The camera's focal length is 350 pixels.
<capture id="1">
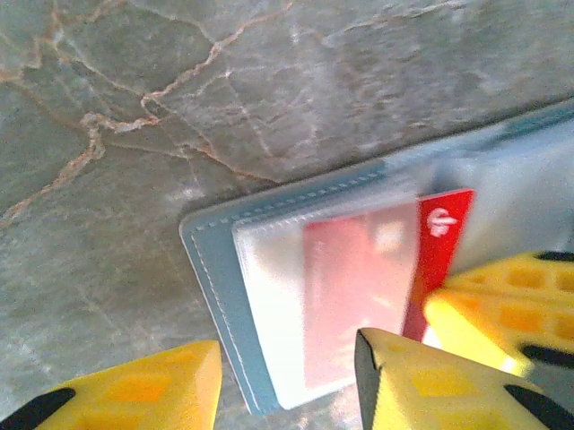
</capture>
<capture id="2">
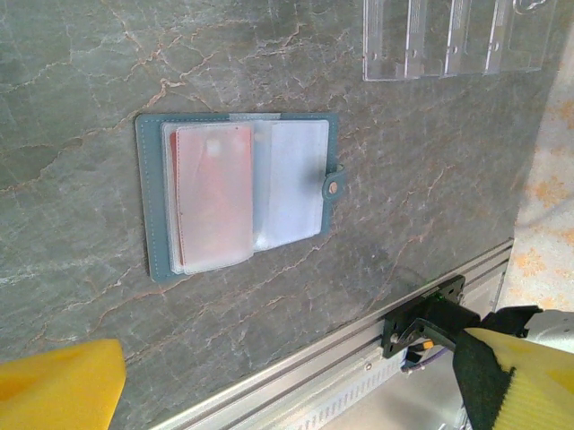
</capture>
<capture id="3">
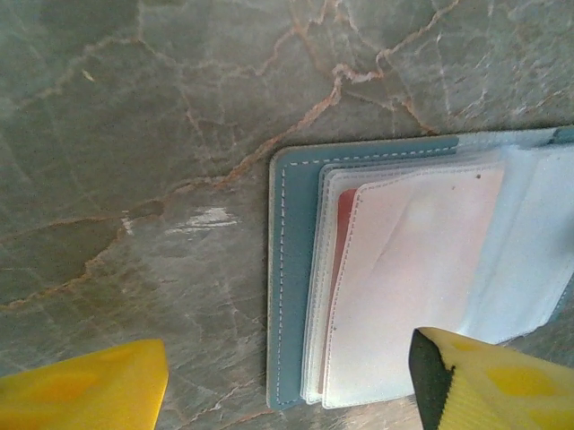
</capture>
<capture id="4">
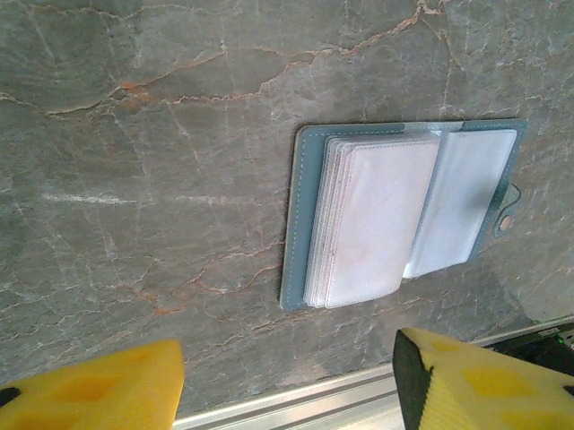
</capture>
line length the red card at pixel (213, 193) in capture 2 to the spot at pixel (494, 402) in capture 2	180 mm
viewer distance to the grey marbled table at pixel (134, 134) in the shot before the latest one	78 mm
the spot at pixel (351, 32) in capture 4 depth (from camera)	144 mm
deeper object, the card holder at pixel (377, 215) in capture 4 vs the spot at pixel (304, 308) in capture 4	the spot at pixel (304, 308) in capture 4
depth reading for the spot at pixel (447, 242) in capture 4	229 mm
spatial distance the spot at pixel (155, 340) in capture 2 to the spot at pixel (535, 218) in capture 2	706 mm
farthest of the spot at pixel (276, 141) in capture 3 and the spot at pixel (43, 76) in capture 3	the spot at pixel (276, 141) in capture 3
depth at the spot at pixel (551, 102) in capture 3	117 mm
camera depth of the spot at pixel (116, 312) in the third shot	98 mm
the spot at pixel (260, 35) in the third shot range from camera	77 mm
